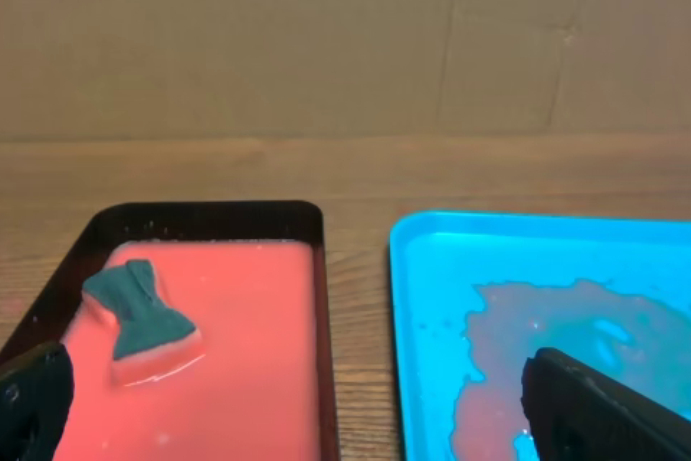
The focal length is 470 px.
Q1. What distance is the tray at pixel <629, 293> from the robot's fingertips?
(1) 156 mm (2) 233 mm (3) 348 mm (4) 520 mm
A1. (3)

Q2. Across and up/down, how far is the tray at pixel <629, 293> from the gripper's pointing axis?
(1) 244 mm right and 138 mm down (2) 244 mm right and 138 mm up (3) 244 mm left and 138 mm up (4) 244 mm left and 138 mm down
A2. (1)

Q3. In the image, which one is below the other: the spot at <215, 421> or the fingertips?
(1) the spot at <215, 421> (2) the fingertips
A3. (1)

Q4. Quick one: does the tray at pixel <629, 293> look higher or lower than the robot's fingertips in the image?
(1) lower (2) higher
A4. (2)

